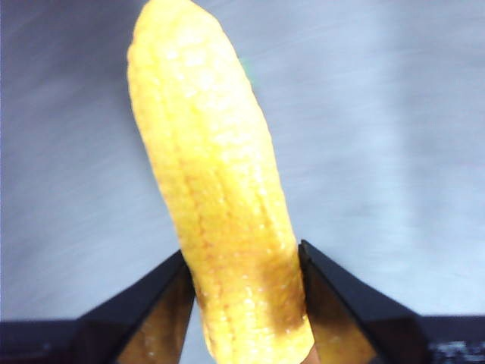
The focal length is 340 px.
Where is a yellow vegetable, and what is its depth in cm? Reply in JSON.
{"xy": [202, 127], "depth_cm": 9.3}
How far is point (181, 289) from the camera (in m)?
0.100
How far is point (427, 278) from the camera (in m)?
0.374
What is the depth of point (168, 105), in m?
0.093
